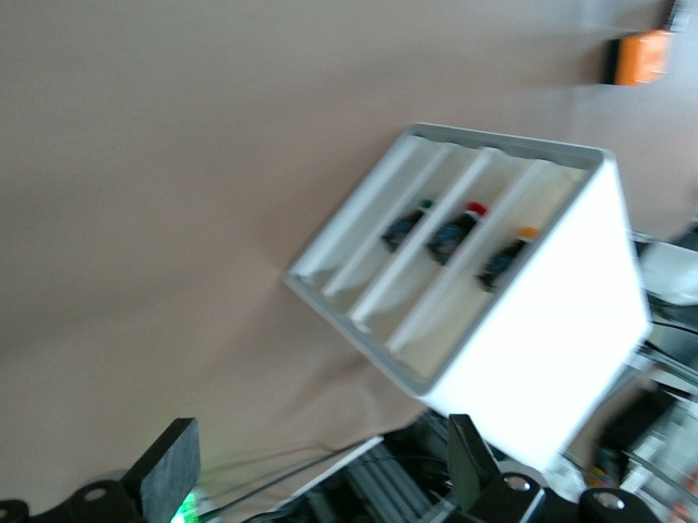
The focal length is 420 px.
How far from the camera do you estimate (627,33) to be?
762 millimetres

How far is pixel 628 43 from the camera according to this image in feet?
2.317

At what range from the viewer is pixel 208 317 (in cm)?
54.2

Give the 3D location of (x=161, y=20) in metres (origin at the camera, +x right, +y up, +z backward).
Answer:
(-0.181, 0.234, -0.398)

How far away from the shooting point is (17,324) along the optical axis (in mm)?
431

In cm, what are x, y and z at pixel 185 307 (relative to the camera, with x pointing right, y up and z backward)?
(-20.6, -5.1, -52.1)

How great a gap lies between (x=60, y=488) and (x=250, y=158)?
1.549 ft

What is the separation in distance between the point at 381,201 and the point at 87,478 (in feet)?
1.720

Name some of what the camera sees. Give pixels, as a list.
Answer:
- button (528,232)

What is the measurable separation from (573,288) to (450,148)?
22.2cm

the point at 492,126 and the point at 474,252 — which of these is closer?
the point at 474,252

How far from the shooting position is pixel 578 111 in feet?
2.549

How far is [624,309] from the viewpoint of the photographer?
1.660 feet

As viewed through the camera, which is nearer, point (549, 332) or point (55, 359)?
point (549, 332)

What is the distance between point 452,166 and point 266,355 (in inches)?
14.49

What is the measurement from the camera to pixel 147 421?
1.811ft

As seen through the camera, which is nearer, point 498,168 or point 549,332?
point 549,332

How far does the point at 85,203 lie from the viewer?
16.61 inches
